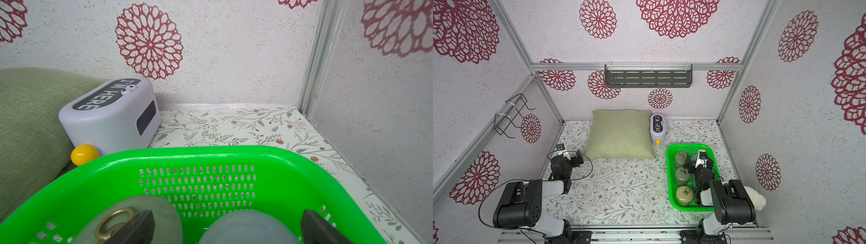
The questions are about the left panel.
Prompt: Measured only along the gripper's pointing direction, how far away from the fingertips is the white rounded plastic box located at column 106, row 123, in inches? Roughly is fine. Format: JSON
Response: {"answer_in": 6}

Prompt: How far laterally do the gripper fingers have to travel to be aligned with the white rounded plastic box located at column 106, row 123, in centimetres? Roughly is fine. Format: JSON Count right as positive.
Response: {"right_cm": -18}

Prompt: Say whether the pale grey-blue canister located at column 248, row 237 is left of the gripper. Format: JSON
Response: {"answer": false}

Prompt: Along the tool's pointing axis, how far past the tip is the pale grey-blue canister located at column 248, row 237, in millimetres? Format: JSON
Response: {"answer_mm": 6}

